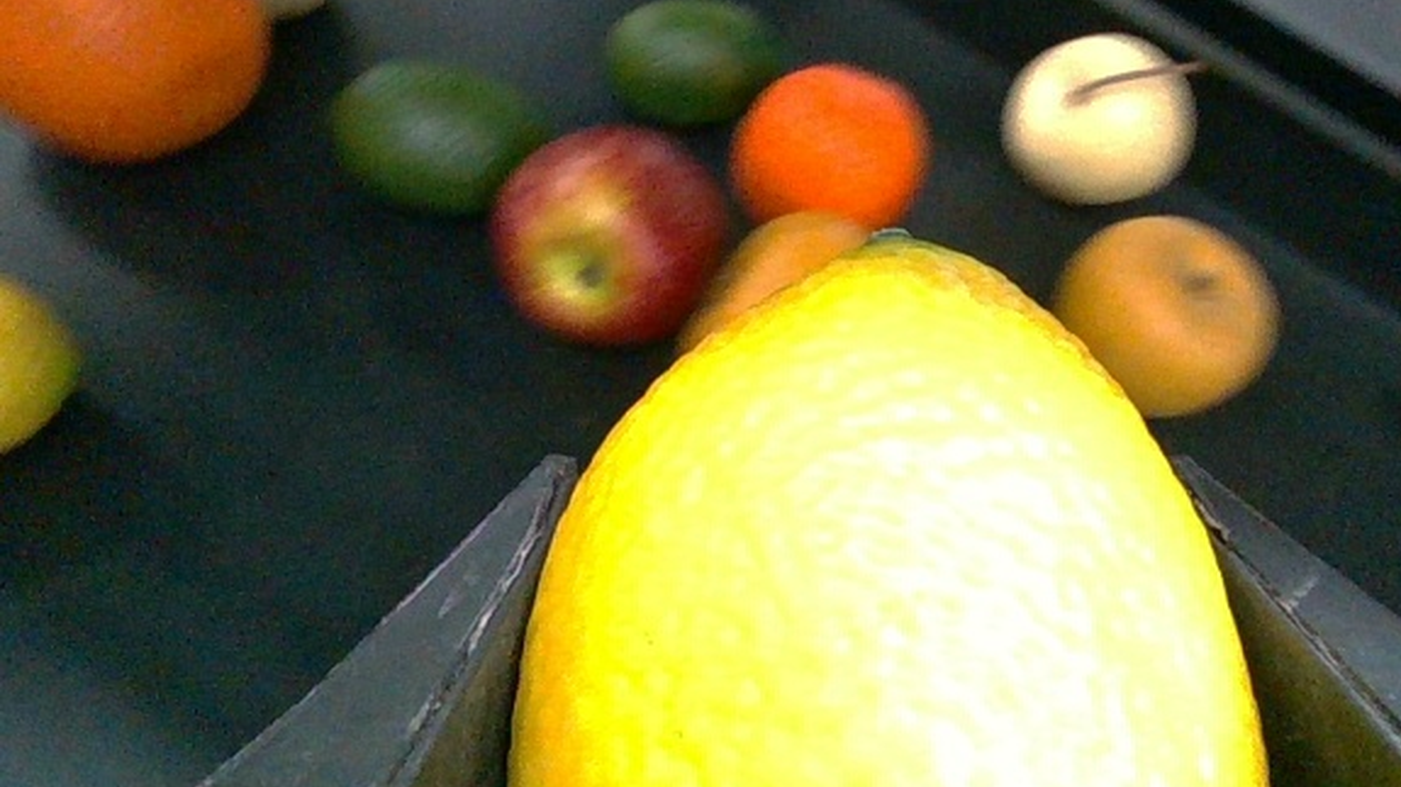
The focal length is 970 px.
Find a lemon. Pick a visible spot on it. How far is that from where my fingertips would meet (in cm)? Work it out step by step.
Where the fingertips would meet: at (855, 495), depth ≈ 10.0 cm
Lemon: at (890, 583), depth ≈ 6.5 cm
Ahead = object depth - fingertip depth = 6.5 - 10.0 = -3.5 cm
Right of the fingertips ≈ 0.0 cm
Down from the fingertips ≈ -0.2 cm
Distance = √(ahead² + right² + down²) = √((-3.5)² + 0.0² + (-0.2)²) = 3.5 cm
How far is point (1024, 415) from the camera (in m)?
0.074
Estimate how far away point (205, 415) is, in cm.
31.8
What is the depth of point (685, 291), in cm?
35.8
